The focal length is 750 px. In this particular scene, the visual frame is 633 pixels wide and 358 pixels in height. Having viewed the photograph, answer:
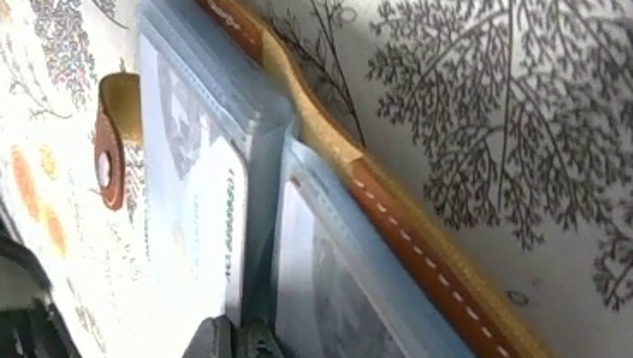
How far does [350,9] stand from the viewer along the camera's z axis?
0.134 m

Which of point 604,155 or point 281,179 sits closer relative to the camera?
point 604,155

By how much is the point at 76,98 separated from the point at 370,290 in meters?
0.189

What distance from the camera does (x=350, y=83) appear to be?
0.455ft

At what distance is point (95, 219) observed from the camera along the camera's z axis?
0.284 meters

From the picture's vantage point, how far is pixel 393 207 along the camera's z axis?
10.7 centimetres

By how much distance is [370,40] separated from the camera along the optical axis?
13.2 centimetres

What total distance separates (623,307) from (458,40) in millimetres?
45

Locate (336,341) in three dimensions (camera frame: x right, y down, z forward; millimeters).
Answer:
(3, 26, 118)

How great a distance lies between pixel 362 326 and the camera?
0.109 meters

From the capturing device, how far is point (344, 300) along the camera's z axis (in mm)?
112

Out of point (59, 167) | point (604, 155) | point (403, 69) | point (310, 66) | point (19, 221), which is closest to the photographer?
point (604, 155)

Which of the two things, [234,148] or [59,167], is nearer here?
[234,148]

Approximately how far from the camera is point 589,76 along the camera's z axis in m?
0.100

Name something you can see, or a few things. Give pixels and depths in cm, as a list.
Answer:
- thin card (229, 221): 13.5 cm

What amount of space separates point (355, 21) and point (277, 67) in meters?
0.017

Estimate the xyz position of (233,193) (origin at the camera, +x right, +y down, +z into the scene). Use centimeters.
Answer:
(-1.5, 0.3, 13.1)

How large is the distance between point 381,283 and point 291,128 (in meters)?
0.037
